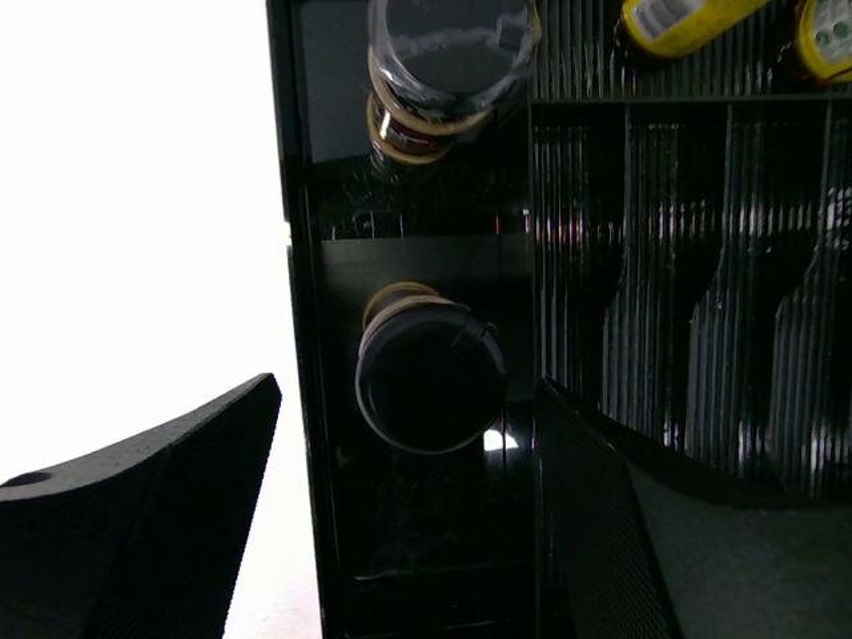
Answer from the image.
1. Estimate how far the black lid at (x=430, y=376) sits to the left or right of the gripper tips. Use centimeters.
Right 0.8 cm.
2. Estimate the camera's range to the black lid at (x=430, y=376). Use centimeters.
Around 12.3 cm.
